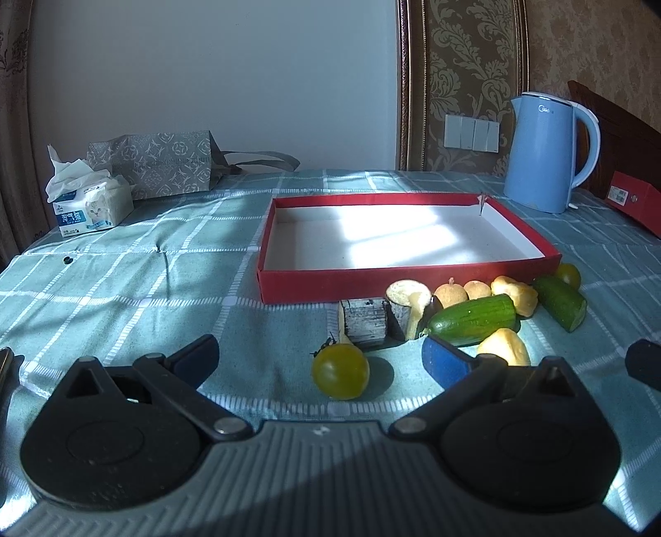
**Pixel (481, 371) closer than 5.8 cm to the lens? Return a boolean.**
False

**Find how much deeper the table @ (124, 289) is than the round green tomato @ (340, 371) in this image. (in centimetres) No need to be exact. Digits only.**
11

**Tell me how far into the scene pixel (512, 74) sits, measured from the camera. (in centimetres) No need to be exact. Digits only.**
62

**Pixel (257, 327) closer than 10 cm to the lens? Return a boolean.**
False

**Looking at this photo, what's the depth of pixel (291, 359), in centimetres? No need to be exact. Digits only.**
21

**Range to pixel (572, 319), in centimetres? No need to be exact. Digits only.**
20

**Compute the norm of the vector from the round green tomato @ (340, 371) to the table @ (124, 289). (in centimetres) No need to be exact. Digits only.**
25

